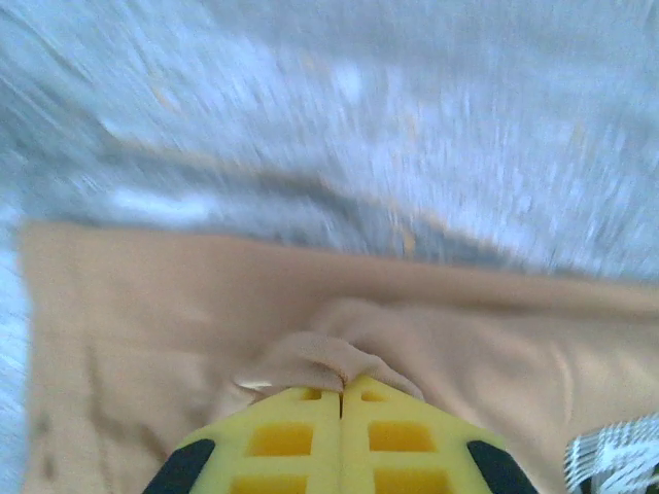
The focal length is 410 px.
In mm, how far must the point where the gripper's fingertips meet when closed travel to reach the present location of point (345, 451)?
33

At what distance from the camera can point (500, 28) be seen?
5.62 inches

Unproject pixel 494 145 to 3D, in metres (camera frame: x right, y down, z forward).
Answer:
(0.061, -0.039, 0.152)

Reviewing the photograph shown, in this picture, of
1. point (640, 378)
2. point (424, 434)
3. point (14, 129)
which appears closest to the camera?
point (424, 434)

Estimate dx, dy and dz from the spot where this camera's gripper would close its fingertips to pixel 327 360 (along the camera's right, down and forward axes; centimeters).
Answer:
(-0.3, -0.8, 0.3)

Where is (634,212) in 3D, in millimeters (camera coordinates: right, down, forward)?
(123, -14, 164)

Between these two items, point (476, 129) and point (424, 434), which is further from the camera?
point (476, 129)

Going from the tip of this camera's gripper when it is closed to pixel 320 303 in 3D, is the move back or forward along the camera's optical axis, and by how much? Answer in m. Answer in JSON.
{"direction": "forward", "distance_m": 0.063}

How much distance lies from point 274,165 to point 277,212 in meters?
0.017

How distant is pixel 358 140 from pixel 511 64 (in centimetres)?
6.2

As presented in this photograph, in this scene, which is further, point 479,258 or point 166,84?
point 479,258

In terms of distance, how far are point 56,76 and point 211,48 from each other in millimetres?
52

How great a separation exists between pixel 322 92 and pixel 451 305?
0.311 ft

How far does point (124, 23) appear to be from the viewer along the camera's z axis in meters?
0.131

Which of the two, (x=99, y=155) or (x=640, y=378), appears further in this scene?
(x=640, y=378)

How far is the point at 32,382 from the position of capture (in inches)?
6.00

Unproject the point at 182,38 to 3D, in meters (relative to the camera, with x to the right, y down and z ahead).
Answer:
(-0.051, -0.070, 0.134)

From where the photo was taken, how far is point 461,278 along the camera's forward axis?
16.0 cm

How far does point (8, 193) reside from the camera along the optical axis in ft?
0.455

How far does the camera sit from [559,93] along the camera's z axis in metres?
0.150

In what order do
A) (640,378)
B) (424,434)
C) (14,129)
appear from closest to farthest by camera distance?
1. (424,434)
2. (14,129)
3. (640,378)

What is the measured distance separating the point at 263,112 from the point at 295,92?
1.3 cm

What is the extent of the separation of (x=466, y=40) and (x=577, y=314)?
11.7 cm

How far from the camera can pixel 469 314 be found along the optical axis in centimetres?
15.9

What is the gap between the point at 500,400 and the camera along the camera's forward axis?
156mm

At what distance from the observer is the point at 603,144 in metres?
0.156

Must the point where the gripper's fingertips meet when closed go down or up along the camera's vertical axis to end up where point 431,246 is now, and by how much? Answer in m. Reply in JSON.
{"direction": "up", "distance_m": 0.035}
